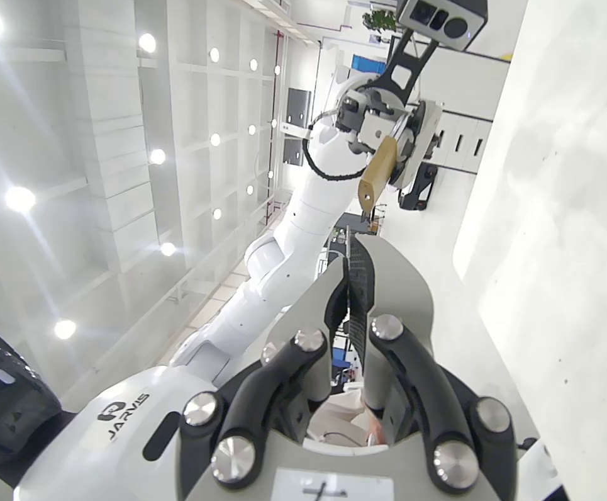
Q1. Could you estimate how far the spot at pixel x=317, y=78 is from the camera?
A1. 5901 mm

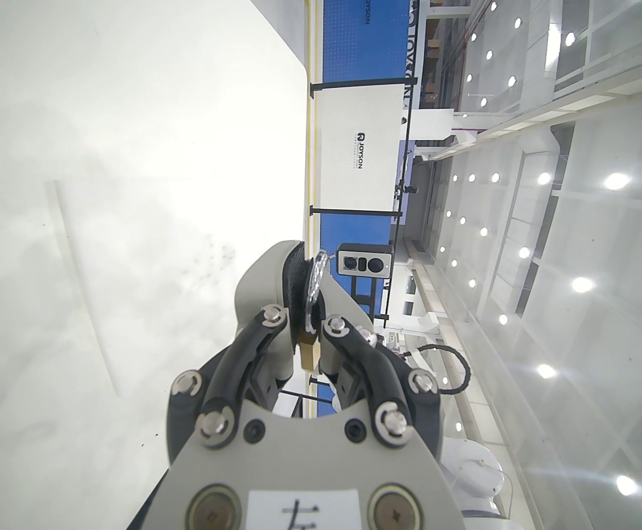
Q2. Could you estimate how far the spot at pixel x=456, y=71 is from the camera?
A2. 6353 mm

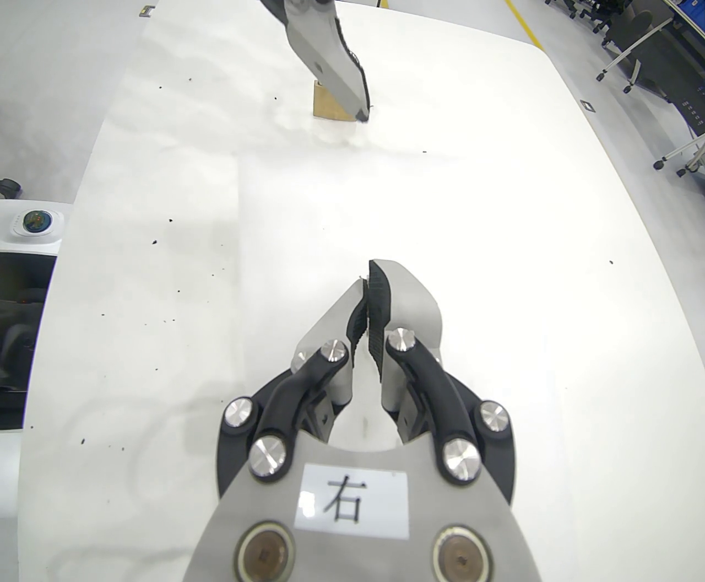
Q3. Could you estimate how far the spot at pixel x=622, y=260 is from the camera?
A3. 279 mm

